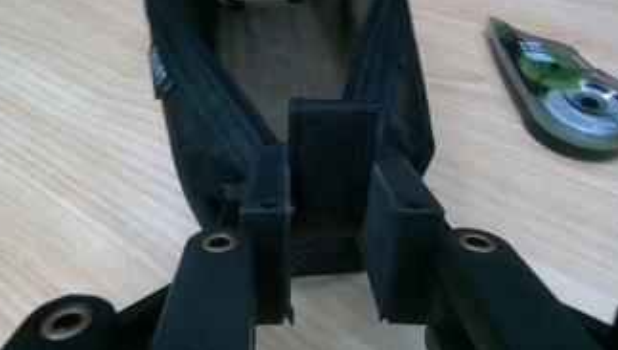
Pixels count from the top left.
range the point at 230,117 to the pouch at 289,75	124 mm
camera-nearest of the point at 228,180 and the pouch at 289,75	the point at 228,180
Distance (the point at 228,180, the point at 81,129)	132 mm
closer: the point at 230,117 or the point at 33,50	the point at 230,117
